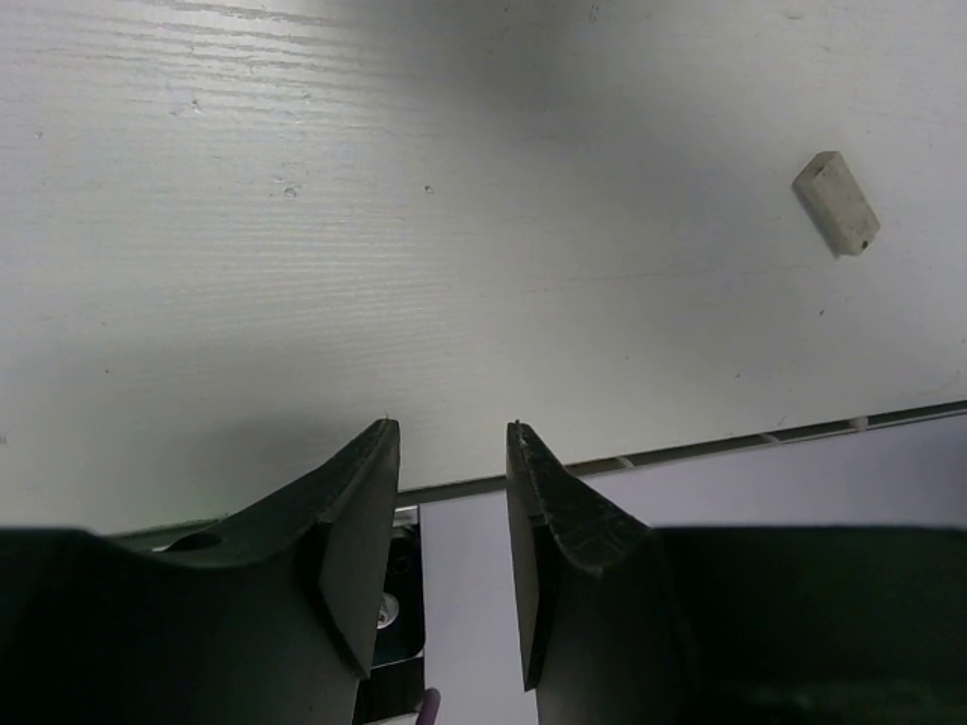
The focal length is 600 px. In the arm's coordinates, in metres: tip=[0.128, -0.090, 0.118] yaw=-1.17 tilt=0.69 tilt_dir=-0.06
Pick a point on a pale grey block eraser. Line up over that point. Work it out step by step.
Pale grey block eraser: at (831, 195)
Where the gripper would land: (370, 340)
Error right in the image ≈ 0.226 m
Error up in the image ≈ 0.059 m
Image right, in the arm's axes = (cos(yaw), sin(yaw)) = (cos(-1.17), sin(-1.17)) = (0.390, -0.921)
Image up, in the arm's axes = (-sin(yaw), cos(yaw)) = (0.921, 0.390)
Move = error right * image right + error up * image up = 0.226 * (0.390, -0.921) + 0.059 * (0.921, 0.390) = (0.142, -0.185) m
Goal = tip + move = (0.128, -0.090) + (0.142, -0.185) = (0.270, -0.275) m
Distance to move = sqrt(0.142^2 + (-0.185)^2) = 0.233 m
Lined up to begin with (within 0.02 m)? 0.233 >= 0.02, so no
